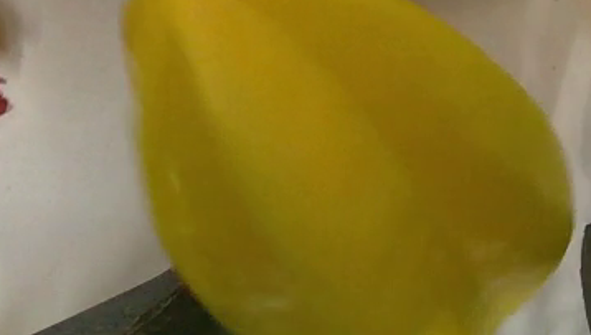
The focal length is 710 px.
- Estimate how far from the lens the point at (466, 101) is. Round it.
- Close to 10 centimetres.
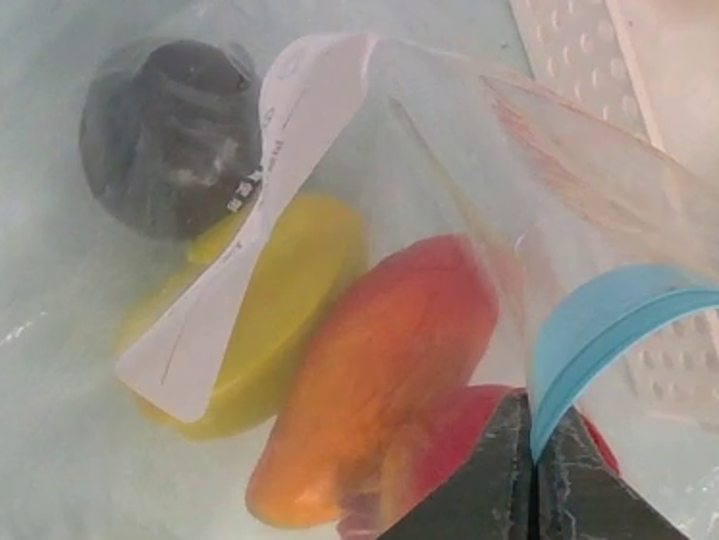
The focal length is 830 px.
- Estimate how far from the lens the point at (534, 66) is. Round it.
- Close to 37 centimetres.
